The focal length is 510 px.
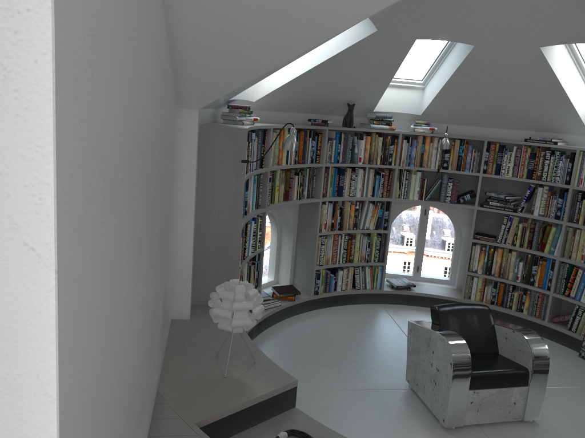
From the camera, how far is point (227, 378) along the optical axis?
288cm

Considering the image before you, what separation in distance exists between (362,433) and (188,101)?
2587mm

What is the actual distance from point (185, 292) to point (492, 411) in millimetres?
2425

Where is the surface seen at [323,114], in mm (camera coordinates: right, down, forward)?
(340, -998, 5640)

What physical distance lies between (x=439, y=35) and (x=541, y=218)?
2272 mm

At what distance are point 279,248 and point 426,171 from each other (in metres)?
1.98

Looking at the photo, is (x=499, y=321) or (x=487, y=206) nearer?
(x=499, y=321)

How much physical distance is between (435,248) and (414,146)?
27723mm

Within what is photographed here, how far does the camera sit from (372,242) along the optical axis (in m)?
5.94

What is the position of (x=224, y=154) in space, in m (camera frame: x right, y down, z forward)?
(-0.49, -0.36, 3.67)

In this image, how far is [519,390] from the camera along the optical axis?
378 cm

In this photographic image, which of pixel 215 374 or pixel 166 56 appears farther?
pixel 215 374

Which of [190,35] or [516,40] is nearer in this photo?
[190,35]

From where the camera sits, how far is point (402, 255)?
32.0 m

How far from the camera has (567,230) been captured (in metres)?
5.27

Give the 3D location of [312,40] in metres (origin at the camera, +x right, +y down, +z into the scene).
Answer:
(0.10, -0.79, 2.45)

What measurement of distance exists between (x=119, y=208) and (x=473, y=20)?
4021 mm

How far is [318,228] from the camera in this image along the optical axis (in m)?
5.49

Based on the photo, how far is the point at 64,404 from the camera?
892 mm

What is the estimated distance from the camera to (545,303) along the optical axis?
5452mm

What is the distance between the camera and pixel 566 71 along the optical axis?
4.79 m

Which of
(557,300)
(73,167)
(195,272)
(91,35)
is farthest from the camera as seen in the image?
(557,300)

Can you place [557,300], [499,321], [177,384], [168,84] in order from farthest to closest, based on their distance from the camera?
1. [557,300]
2. [499,321]
3. [177,384]
4. [168,84]
